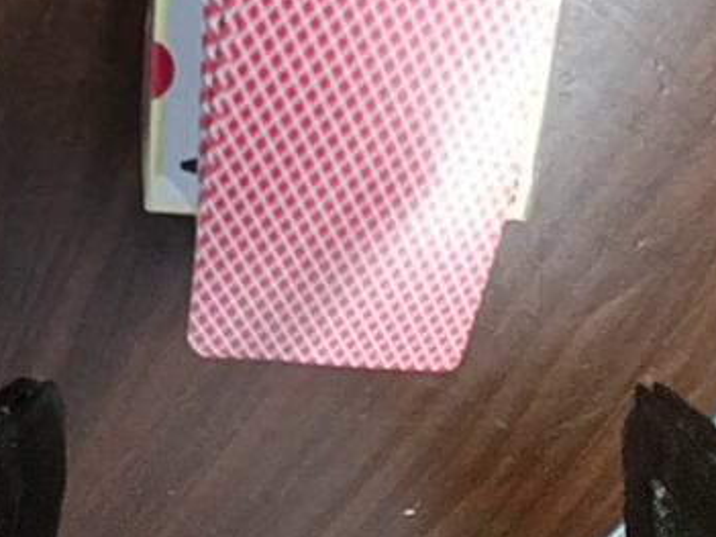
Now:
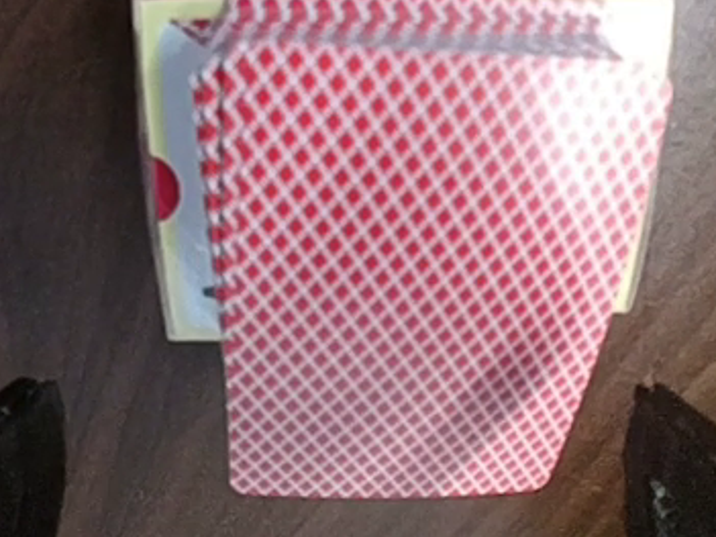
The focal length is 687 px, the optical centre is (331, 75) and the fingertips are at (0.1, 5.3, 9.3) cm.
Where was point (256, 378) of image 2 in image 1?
[223, 228]
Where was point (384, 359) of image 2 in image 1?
[328, 217]
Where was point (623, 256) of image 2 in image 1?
[520, 147]
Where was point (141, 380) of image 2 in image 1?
[103, 274]
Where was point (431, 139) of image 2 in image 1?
[378, 30]
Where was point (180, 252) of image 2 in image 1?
[166, 128]
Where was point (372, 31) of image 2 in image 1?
out of view
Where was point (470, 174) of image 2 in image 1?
[404, 61]
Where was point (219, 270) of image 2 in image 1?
[205, 125]
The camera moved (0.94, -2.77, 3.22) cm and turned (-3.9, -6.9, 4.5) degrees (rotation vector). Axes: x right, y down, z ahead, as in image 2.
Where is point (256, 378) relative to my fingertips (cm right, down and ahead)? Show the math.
In image 1: (223, 228)
Lens distortion: too large to triangulate
Depth by eye ≈ 10.5 cm
Right of the camera ≈ -1.2 cm
Down from the camera ≈ 5.0 cm
From the fingertips = (right, down, depth) − fingertips = (-1.2, 5.0, 10.5) − (0.1, 5.3, 9.3) = (-1.3, -0.3, 1.2) cm
Between the fingers? maybe
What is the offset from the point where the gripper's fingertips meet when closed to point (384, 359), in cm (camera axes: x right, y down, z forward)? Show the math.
In image 1: (328, 217)
Lens distortion: large, but it mostly cancels out here
Without the rotation = (328, 217) rotated by (3.9, 6.9, -4.5) degrees = (420, 166)
Disparity in y = 166 − 359 = -193 px
Pixels from centre = 166 − 75 = 91 px
Depth = (focal length × move down − pixels from centre × move ahead) / disparity = (687 × (-2.77) − 91 × 3.22) / (-193) = (-1902.99 − 293.02) / (-193) = -2196.01 / (-193) = 11.4 cm
Right of the camera ≈ 0.9 cm
Down from the camera ≈ 5.0 cm
From the fingertips = (right, down, depth) − fingertips = (0.9, 5.0, 11.4) − (0.1, 5.3, 9.3) = (0.8, -0.3, 2.1) cm
Between the fingers? no
